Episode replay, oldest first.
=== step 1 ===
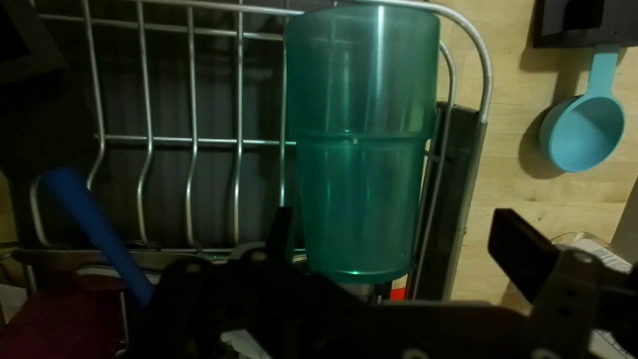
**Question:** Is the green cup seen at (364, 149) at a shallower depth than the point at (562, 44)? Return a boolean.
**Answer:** true

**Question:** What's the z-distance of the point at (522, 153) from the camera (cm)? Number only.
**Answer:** 35.6

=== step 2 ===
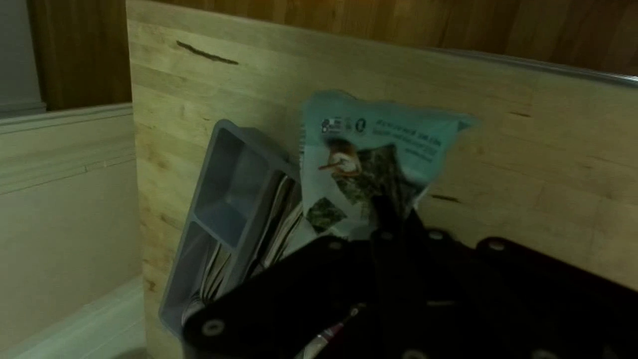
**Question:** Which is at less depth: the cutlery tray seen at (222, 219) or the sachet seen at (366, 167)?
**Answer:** sachet

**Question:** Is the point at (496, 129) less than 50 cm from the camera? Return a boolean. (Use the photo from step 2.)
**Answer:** true

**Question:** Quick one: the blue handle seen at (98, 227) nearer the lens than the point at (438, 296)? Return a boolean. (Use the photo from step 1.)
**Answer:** true

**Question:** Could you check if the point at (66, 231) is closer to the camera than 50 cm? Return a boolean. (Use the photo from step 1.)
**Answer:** true

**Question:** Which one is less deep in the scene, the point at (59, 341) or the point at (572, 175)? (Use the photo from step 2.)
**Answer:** point at (572, 175)

